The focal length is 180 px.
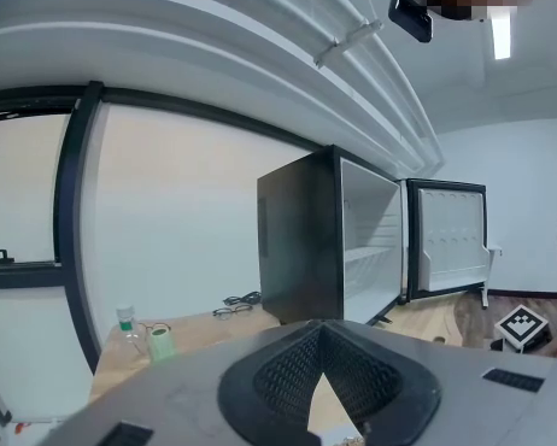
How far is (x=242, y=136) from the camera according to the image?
115.5cm

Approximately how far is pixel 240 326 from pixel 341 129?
1397 millimetres

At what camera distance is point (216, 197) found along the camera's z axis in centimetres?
105.0

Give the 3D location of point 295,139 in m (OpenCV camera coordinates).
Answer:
(0.120, -0.658, 1.361)

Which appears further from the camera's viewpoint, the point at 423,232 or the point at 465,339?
the point at 423,232

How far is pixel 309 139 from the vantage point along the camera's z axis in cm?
141.8

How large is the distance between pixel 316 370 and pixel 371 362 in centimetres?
4.3

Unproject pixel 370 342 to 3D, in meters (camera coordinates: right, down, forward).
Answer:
(0.041, 0.057, 0.068)

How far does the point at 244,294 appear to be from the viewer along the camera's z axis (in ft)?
3.564

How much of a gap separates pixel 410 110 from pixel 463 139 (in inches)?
67.41

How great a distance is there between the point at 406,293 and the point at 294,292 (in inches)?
17.61

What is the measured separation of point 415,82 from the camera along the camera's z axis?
177.0cm

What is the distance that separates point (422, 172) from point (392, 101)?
181.1cm

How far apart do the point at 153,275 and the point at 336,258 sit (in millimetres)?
919

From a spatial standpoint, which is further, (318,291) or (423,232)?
(423,232)

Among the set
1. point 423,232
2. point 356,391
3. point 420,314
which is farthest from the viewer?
point 423,232

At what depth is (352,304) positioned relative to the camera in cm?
51.6

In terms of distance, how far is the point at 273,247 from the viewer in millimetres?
551

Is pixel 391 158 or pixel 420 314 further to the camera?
pixel 391 158

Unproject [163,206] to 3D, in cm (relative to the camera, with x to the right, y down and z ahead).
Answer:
(-59.4, -8.6, 89.7)

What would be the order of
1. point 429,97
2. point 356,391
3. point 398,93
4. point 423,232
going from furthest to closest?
point 429,97 > point 398,93 > point 423,232 > point 356,391

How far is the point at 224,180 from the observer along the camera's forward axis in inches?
42.60

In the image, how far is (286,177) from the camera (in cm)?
49.2
